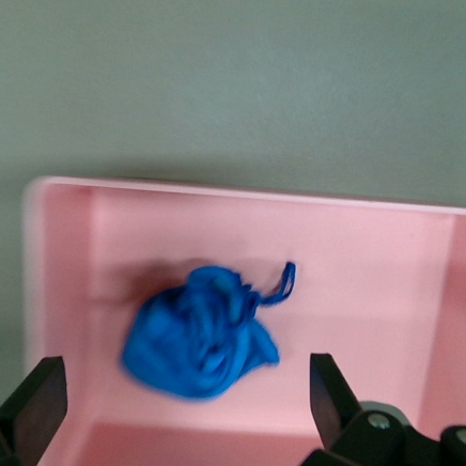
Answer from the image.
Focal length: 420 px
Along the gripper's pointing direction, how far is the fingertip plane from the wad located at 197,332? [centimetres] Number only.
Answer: 14.5
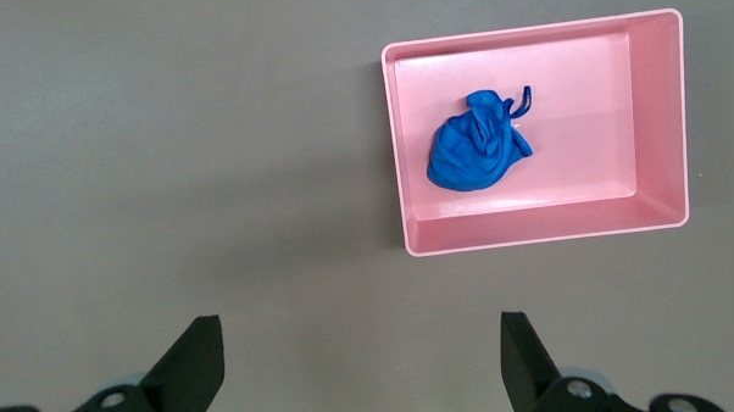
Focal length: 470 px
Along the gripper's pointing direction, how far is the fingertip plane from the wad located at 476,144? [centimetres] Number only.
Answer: 42.0
